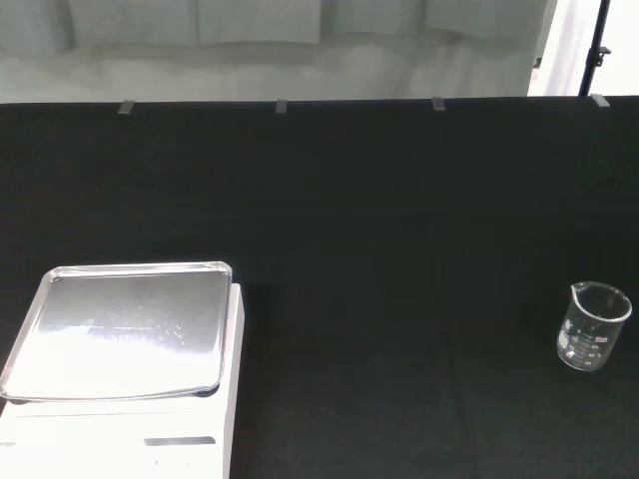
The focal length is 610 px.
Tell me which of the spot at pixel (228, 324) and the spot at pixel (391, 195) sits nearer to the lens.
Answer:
Should be the spot at pixel (228, 324).
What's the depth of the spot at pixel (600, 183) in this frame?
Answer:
Roughly 87.3 cm.
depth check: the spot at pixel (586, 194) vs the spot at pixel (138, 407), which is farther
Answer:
I'd go with the spot at pixel (586, 194).
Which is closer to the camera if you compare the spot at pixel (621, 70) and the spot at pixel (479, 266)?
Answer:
That's the spot at pixel (479, 266).
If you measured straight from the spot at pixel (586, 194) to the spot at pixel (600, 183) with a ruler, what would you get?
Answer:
That's roughly 4.0 cm.
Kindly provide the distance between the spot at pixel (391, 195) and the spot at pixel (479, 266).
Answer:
Around 17.3 cm, point to point.
